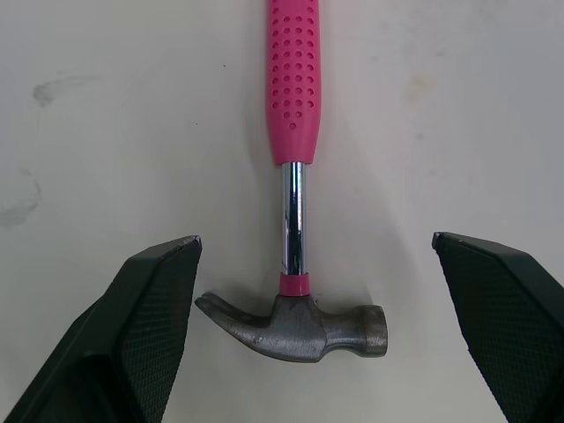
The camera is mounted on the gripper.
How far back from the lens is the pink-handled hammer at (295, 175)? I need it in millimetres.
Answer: 133 millimetres
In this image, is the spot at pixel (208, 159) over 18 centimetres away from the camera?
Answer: nope
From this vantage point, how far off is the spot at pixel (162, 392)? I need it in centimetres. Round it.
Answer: 7 centimetres
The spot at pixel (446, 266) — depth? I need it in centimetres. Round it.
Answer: 9 centimetres
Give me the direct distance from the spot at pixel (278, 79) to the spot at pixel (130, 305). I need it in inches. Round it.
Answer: 4 inches
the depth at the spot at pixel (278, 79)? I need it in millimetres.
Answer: 134 millimetres
